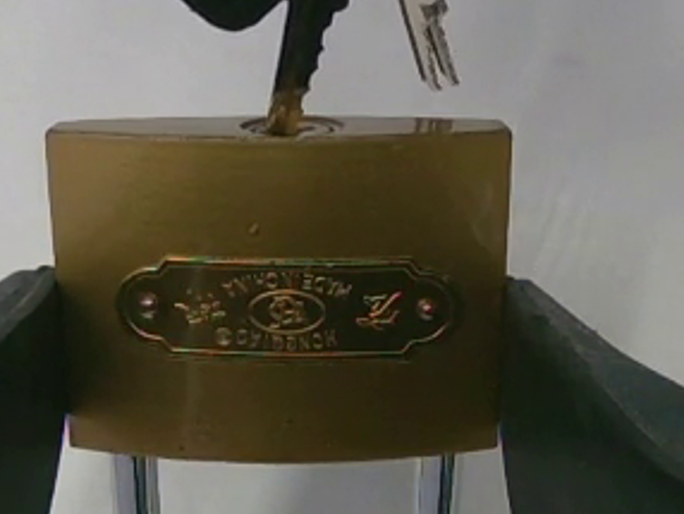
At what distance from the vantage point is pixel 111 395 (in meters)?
0.140

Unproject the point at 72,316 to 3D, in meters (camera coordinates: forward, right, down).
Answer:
(0.137, -0.039, 0.009)

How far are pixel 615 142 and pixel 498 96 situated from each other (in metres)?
0.036

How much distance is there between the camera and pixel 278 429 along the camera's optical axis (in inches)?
5.47

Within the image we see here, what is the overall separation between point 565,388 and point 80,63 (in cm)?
24.7

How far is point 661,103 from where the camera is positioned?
25.9cm

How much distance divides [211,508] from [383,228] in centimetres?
12.6

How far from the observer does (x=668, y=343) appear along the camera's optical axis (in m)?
0.228

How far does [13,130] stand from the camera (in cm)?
30.2

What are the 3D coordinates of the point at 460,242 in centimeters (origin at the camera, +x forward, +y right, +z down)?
(13.3, 1.7, -0.2)

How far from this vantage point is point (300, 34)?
0.131m

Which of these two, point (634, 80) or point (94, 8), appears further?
point (94, 8)

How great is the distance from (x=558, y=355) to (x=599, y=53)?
0.183m

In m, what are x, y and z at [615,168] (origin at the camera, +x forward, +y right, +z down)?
(0.253, 0.074, -0.024)

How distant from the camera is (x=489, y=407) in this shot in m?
0.142

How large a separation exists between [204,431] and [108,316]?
22 millimetres

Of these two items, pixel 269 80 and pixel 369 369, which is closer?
pixel 369 369

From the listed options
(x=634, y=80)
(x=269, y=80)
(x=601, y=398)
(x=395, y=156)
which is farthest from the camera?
(x=269, y=80)

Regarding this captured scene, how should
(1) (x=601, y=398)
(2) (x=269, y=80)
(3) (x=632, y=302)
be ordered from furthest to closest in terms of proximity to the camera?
(2) (x=269, y=80), (3) (x=632, y=302), (1) (x=601, y=398)

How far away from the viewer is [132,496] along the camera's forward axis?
0.533 feet

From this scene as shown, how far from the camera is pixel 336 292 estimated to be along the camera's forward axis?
0.433 feet

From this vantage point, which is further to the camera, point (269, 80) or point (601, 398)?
point (269, 80)

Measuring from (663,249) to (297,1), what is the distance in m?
0.146
